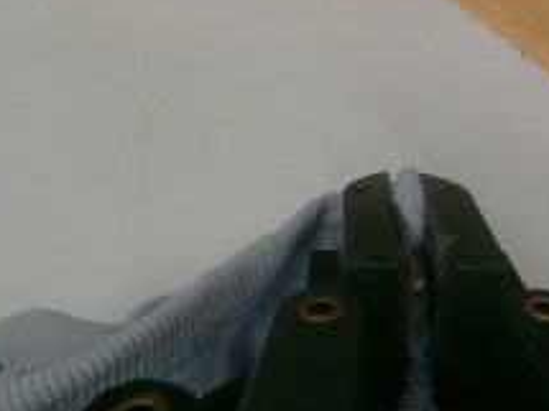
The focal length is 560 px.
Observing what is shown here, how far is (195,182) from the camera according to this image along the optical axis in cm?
22.9

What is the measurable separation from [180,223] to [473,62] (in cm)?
14.6

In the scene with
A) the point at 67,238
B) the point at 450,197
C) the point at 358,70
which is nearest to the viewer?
the point at 450,197

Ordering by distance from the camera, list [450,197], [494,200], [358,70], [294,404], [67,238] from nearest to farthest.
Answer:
1. [294,404]
2. [450,197]
3. [494,200]
4. [67,238]
5. [358,70]

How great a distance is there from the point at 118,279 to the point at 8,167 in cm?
8.2

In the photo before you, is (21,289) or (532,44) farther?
(532,44)

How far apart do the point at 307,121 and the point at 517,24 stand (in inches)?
5.34

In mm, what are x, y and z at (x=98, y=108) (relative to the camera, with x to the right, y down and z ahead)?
(-79, -44, 263)

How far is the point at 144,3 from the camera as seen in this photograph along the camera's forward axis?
304mm

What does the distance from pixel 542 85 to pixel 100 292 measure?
0.645 ft

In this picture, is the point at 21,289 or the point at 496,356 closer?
the point at 496,356

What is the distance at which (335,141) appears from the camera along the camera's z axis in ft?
0.750

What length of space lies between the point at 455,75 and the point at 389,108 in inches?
1.40

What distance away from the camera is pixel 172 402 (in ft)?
0.201

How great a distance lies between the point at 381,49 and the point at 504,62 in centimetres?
5.6

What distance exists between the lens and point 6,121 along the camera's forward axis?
26.8 cm

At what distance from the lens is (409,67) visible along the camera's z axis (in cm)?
24.6

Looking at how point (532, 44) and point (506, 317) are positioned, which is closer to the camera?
point (506, 317)

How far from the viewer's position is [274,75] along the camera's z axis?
257 mm

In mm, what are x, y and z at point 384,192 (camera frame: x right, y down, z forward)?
(22, -3, 108)

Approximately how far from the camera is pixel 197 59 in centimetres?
27.1

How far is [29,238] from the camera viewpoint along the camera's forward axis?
0.227 meters

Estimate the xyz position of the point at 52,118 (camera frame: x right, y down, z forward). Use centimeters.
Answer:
(-9.9, -3.9, 26.4)
